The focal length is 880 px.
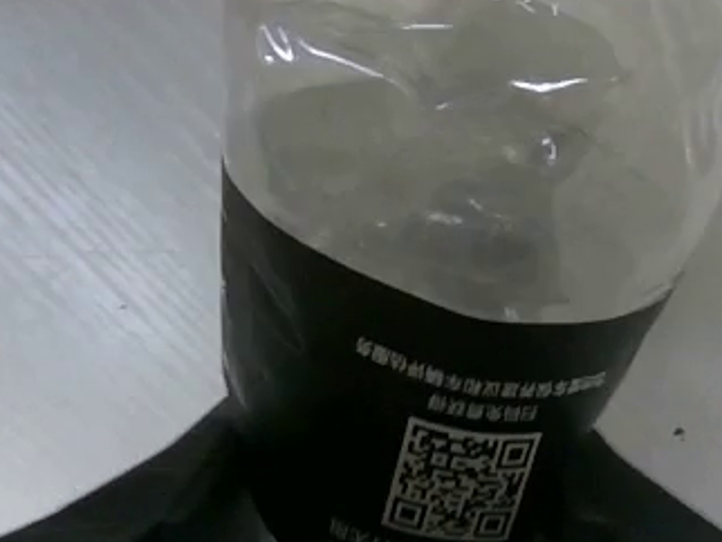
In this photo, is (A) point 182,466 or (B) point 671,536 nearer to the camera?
(B) point 671,536

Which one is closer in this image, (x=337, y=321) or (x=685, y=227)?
(x=337, y=321)

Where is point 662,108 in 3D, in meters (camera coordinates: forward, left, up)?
(0.127, -0.045, 0.024)

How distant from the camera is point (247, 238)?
11.1 cm

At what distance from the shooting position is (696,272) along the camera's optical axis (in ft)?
0.49

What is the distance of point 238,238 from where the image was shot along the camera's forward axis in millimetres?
114

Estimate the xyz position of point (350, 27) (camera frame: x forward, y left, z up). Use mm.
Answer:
(129, 1, 35)

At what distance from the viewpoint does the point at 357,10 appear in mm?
130

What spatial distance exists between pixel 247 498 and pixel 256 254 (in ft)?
0.10

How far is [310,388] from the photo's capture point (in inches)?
4.29

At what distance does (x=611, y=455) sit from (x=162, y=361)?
92mm

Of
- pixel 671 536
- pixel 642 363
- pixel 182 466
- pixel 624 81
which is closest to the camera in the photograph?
pixel 671 536

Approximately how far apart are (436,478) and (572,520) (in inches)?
1.03

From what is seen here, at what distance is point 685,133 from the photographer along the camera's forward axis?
12.9cm

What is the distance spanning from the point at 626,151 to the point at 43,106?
3.93 inches

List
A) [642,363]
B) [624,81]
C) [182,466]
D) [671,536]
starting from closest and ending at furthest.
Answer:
[671,536], [182,466], [624,81], [642,363]

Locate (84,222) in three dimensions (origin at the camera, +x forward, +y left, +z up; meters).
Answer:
(0.163, 0.050, 0.009)

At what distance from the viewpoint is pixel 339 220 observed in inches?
4.21

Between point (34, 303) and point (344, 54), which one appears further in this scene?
point (34, 303)

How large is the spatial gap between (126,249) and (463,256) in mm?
80

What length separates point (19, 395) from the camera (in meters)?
0.17

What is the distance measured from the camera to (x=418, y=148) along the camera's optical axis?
11.8cm

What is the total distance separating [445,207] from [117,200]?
0.07 meters
